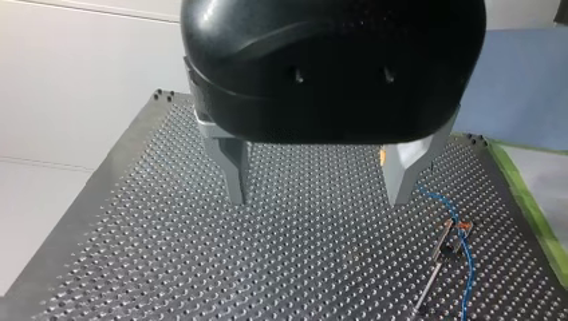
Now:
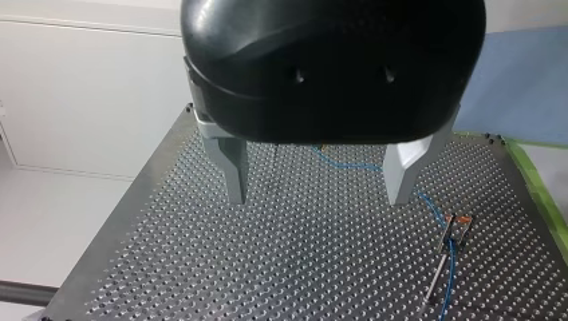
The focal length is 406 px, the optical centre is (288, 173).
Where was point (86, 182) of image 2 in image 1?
[42, 172]
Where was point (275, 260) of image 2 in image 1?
[253, 265]
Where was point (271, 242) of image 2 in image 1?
[248, 245]
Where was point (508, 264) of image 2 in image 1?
[497, 270]
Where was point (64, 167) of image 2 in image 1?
[18, 155]
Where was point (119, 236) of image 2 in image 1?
[76, 236]
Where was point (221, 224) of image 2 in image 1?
[193, 224]
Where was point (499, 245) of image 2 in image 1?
[486, 250]
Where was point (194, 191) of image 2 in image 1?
[163, 187]
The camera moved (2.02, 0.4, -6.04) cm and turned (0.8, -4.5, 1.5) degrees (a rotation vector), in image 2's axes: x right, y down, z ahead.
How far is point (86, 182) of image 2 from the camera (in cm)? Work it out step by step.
In image 1: (42, 172)
Lens distortion: small
Without the rotation = (42, 172) rotated by (-0.8, 4.5, -1.5) degrees = (84, 183)
Parallax in x = 84 - 86 = -2 px, too small to triangulate
Depth: about 188.7 cm
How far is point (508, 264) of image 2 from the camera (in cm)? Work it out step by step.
In image 1: (497, 270)
Lens distortion: small
Without the rotation = (497, 270) rotated by (-0.8, 4.5, -1.5) degrees = (543, 274)
Parallax in x = 543 - 508 = 35 px
Pixels from centre = 543 - 288 = 255 px
Depth = (focal length * move right - pixels from centre * move ahead) / parallax = (406 * 2.02 - 255 * (-6.04)) / 35 = (820.12 - (-1540.2)) / 35 = 2360.32 / 35 = 67.4 cm
